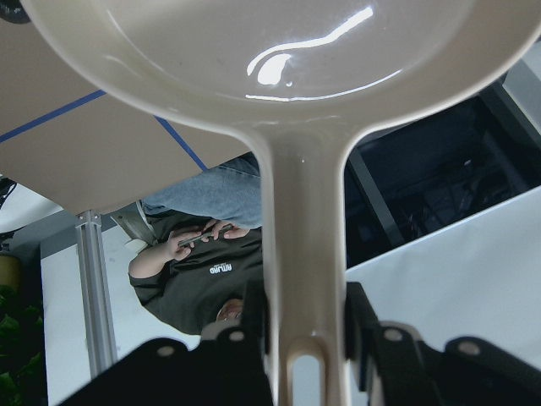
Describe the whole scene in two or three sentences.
A black gripper holds a glossy cream-coloured item by its handle, and the item's wide, shallow end fills the top of the view. Behind it, a person in a dark shirt and jeans appears upside down, holding something in their hands. There is also a tan surface with blue lines, a metal post, some green leaves and a dark window-like area.

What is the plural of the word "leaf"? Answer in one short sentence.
The plural of "leaf" is "leaves".

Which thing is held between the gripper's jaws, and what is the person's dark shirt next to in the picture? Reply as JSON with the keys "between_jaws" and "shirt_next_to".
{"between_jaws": "handle of the cream-coloured item", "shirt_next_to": "blue jeans"}

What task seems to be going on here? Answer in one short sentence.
The gripper seems to be holding or moving a cream-coloured item by its handle.

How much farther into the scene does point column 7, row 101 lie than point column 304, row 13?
0.270 m.

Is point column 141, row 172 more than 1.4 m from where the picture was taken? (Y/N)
N.

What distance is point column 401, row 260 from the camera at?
1.707 m.

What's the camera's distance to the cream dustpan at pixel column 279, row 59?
0.189 m.

